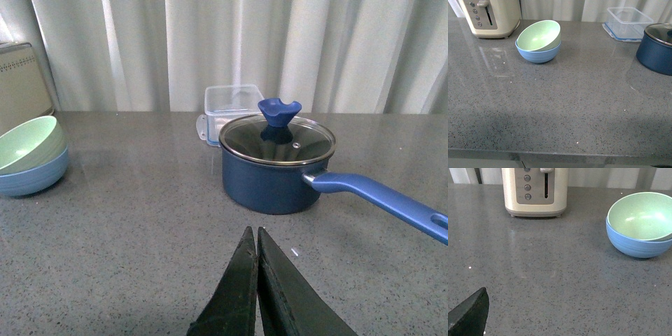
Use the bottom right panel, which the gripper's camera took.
Does the cream two-slot toaster at column 533, row 172 appear on the left or right relative to the tool tip? left
Given the gripper's current pointing direction, how far ahead of the fingertips is the cream two-slot toaster at column 533, row 172 (mm)? No need to be exact. Write numbers in words. four hundred twenty-three millimetres
